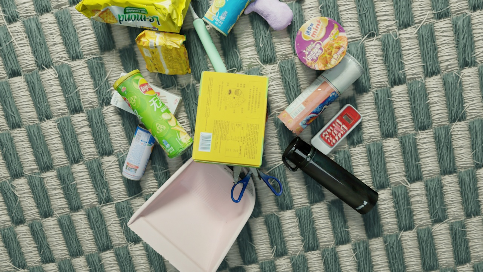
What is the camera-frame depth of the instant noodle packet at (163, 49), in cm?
79.1
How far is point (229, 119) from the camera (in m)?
0.769
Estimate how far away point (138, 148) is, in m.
0.838
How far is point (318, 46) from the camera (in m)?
0.735
